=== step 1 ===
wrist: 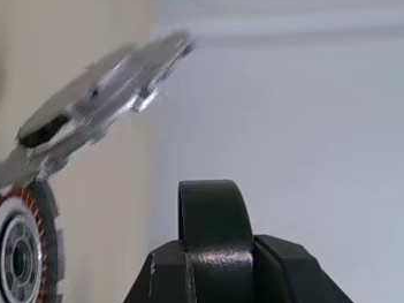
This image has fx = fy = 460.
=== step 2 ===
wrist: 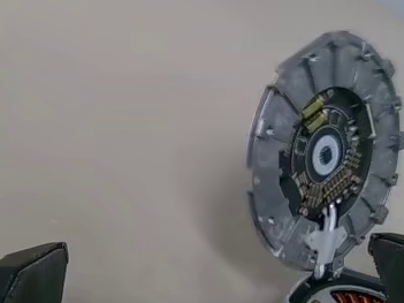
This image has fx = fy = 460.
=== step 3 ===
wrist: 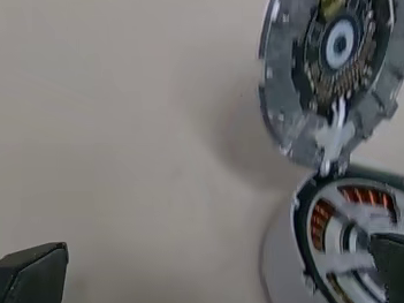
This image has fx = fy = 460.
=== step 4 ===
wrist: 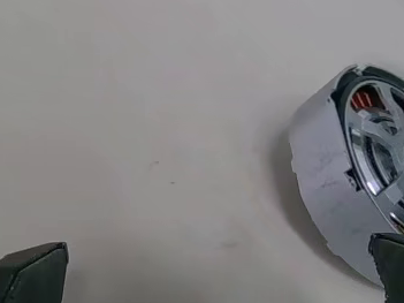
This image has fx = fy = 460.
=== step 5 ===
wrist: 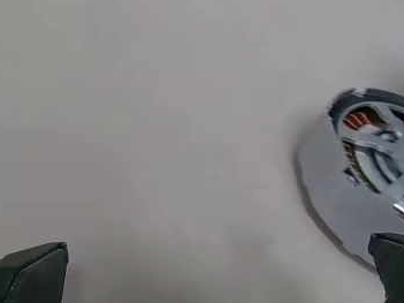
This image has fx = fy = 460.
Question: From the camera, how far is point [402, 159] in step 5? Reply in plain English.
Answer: Roughly 18.2 cm.

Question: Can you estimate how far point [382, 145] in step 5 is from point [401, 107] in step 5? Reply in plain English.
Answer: Straight line: 2.7 cm.

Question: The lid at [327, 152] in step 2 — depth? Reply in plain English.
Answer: Approximately 17.4 cm.

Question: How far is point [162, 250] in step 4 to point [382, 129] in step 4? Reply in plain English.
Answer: Close to 10.0 cm.

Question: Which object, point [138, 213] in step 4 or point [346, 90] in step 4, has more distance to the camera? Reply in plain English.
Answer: point [346, 90] in step 4

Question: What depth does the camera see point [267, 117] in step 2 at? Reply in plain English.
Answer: Approximately 15.6 cm.

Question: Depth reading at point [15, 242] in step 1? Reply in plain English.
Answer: Somewhere near 18.9 cm.

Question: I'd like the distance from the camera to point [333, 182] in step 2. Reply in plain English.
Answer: 17.7 cm from the camera.

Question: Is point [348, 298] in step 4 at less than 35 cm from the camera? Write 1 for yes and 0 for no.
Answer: 1

